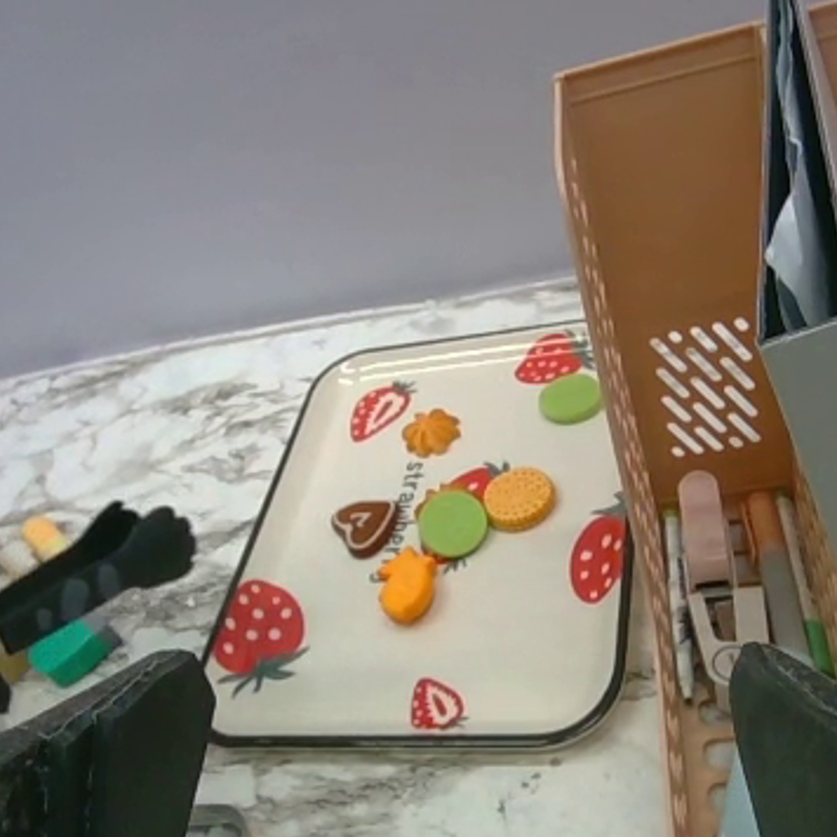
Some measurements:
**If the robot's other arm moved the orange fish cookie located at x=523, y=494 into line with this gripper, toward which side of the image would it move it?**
left

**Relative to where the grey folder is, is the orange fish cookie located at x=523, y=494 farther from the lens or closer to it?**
farther

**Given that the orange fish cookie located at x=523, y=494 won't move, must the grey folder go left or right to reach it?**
left

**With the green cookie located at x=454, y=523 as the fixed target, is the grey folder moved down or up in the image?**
down

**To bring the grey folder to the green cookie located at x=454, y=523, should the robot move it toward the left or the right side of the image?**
left

